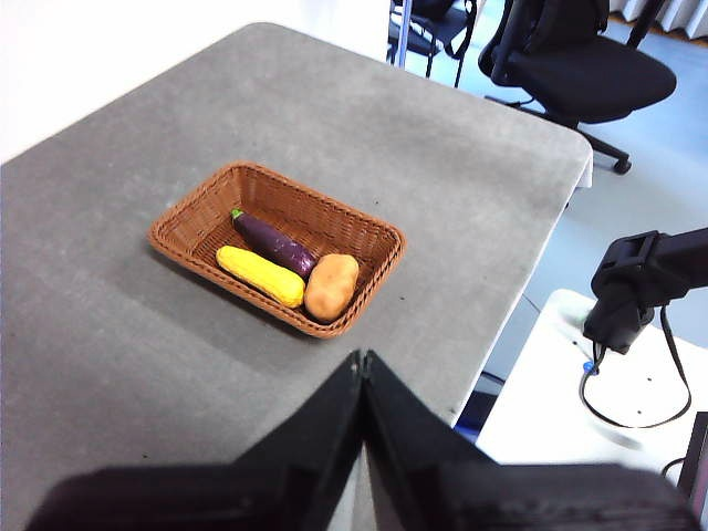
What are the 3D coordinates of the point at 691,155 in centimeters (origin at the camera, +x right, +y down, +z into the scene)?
(141.9, -47.9, 217.4)

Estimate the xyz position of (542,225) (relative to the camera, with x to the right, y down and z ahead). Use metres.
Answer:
(0.273, -0.063, 0.763)

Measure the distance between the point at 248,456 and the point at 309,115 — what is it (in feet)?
2.874

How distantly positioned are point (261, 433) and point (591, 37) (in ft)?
6.311

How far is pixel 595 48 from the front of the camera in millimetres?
1826

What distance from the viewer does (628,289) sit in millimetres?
541

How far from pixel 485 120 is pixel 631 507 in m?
0.942

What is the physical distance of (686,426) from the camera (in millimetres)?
563

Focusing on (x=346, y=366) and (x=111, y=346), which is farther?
(x=111, y=346)

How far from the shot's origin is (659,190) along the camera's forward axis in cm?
201.8

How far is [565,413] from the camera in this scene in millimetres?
571

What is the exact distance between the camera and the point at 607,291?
0.561 meters

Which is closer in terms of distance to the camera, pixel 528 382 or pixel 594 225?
pixel 528 382

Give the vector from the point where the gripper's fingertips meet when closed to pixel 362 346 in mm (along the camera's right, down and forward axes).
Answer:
(0, 71, 478)

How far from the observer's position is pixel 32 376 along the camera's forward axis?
564mm

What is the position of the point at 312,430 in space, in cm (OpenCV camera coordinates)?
(-0.9, 2.9, 8.9)

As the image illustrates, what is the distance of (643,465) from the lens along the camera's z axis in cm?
53.6

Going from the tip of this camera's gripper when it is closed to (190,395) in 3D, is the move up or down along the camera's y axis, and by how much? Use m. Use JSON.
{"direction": "down", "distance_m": 0.117}

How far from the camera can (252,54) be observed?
1.011 m

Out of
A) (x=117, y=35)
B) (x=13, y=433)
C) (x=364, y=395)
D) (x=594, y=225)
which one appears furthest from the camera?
(x=594, y=225)

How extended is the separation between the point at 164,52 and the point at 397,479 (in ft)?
3.390

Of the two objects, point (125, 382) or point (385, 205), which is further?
point (385, 205)

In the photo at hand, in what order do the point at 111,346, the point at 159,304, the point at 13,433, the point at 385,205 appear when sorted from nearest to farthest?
the point at 13,433 < the point at 111,346 < the point at 159,304 < the point at 385,205

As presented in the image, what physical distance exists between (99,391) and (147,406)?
0.060 metres

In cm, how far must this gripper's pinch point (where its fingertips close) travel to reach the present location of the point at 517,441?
47.9

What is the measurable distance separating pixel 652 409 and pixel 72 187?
82.9 cm

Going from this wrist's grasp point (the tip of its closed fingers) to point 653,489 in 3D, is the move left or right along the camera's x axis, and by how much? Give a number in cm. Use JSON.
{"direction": "right", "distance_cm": 3.1}
